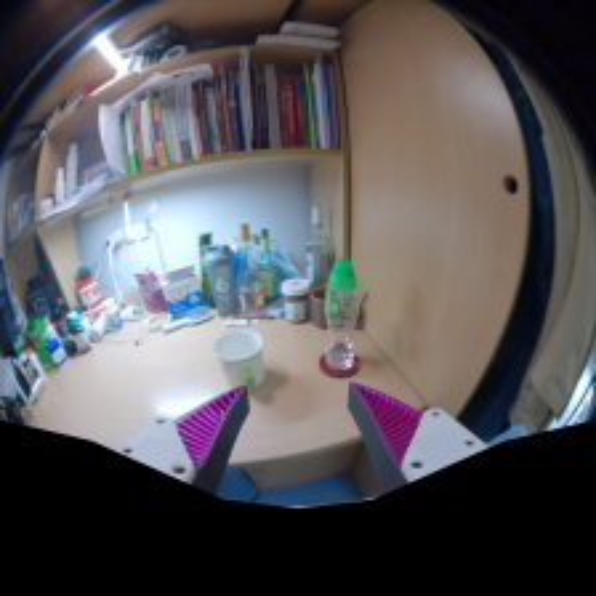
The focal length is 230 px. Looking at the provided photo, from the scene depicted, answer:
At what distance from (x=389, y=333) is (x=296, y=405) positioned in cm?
25.6

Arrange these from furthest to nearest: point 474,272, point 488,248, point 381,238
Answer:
point 381,238 → point 474,272 → point 488,248

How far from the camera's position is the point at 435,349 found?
1.151 feet

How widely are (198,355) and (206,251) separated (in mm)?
293

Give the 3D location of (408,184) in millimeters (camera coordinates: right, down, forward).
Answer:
(193, -196, 340)

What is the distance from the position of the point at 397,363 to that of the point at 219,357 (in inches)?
14.66

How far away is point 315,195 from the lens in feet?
2.417

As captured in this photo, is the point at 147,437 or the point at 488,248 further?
the point at 488,248

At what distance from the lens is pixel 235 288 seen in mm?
676

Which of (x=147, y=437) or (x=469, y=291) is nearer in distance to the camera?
(x=147, y=437)

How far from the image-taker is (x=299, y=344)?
0.573m

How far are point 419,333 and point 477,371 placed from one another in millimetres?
151

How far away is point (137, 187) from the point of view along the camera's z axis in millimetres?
460

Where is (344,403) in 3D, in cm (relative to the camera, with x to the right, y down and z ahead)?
(8.7, 20.0, 40.2)

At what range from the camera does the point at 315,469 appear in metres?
0.753

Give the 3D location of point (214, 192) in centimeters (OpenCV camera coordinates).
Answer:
(-32.2, -39.9, 78.9)

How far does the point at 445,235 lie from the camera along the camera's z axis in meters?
0.291

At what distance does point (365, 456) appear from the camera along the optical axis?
0.668 m

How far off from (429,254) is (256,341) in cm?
35.9

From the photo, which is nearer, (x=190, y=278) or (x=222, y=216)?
(x=190, y=278)

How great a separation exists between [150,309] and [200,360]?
0.376m

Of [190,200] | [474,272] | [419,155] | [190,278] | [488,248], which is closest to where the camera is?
[488,248]

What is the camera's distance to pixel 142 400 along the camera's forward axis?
38.0 centimetres
